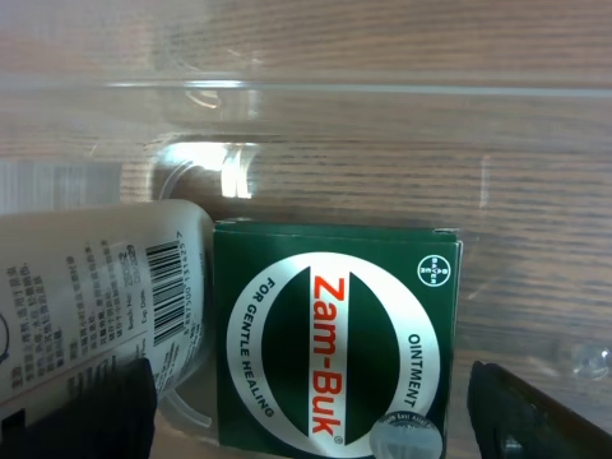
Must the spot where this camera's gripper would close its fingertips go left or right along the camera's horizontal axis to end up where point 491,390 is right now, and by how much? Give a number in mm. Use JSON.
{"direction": "right", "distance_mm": 35}

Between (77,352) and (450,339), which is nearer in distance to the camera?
(77,352)

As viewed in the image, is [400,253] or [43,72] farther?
[43,72]

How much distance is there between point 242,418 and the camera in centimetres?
11.6

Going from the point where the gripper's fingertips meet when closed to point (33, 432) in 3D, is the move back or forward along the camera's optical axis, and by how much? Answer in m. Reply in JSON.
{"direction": "back", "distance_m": 0.033}

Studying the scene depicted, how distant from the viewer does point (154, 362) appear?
0.315 feet

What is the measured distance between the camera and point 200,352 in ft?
0.384

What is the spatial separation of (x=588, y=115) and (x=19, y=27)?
19.5 centimetres

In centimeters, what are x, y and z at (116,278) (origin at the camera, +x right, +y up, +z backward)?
(-3.9, -1.0, -8.7)

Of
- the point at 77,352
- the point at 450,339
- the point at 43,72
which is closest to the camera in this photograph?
the point at 77,352

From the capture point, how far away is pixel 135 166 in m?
0.151

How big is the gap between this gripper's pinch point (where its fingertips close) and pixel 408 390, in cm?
2.3

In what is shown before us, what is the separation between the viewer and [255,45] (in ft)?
0.435

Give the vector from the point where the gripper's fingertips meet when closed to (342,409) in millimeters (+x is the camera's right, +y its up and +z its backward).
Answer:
(6, -12, -12)

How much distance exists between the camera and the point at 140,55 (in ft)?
0.475

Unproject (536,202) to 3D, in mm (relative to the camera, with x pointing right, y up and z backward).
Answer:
(66, 8, -115)

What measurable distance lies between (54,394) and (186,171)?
88 mm

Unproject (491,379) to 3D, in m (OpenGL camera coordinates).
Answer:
(0.039, -0.032, -0.085)

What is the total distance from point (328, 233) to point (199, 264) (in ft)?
0.117

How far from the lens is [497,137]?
0.116 metres

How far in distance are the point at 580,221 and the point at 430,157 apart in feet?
0.149

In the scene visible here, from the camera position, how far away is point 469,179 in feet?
0.391

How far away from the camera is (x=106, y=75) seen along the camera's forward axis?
0.150 metres

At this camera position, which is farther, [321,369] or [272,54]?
[272,54]

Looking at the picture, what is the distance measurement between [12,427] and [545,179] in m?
0.130

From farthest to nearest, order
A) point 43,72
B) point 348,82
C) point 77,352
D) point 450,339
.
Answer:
point 43,72
point 348,82
point 450,339
point 77,352

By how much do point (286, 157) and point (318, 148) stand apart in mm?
11
